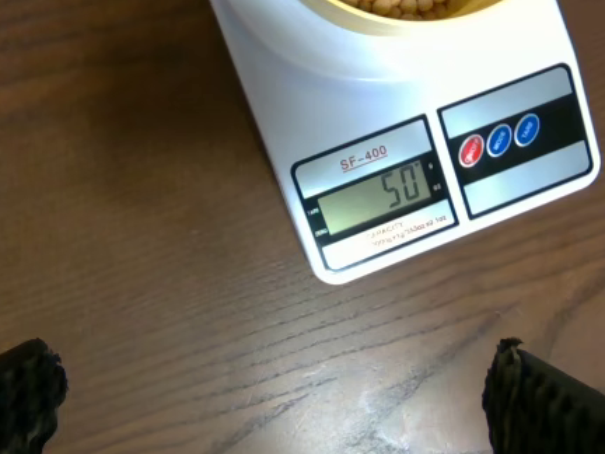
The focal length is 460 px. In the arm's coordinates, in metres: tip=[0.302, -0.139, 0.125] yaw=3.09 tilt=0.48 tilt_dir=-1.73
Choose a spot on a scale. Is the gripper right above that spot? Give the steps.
Scale: at (290, 80)
Spot straight below the gripper: (261, 285)
Error right in the image ~ 0.011 m
Error up in the image ~ 0.095 m
Image right, in the arm's axes = (cos(yaw), sin(yaw)) = (cos(3.09), sin(3.09)) = (-0.999, 0.052)
Image up, in the arm's axes = (-sin(yaw), cos(yaw)) = (-0.052, -0.999)
Move = error right * image right + error up * image up = 0.011 * (-0.999, 0.052) + 0.095 * (-0.052, -0.999) = (-0.016, -0.094) m
Goal = tip + move = (0.302, -0.139) + (-0.016, -0.094) = (0.286, -0.233) m
Length of the move = sqrt((-0.016)**2 + (-0.094)**2) = 0.095 m
Lined up (within 0.02 m)? 0.095 >= 0.02, so no
